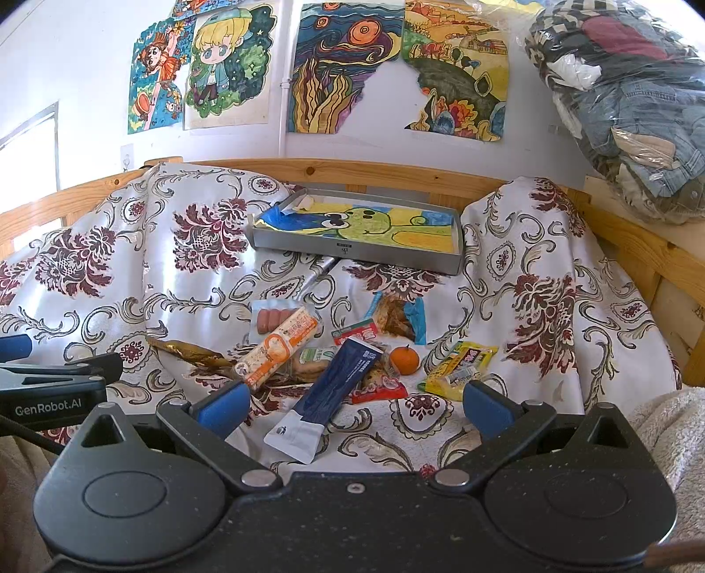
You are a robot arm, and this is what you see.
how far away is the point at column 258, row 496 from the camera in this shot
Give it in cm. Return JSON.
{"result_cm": 5.0}

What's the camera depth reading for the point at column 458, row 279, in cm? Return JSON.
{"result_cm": 48.5}

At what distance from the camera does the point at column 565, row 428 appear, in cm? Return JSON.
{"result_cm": 7.1}

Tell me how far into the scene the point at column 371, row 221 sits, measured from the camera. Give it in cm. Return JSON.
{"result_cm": 67.6}

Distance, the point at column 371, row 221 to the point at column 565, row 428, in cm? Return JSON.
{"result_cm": 64.0}

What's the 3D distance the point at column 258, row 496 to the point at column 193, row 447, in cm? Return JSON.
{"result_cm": 2.3}

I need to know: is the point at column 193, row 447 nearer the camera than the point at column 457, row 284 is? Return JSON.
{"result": true}

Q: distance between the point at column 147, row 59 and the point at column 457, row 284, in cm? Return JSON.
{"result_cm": 108.8}

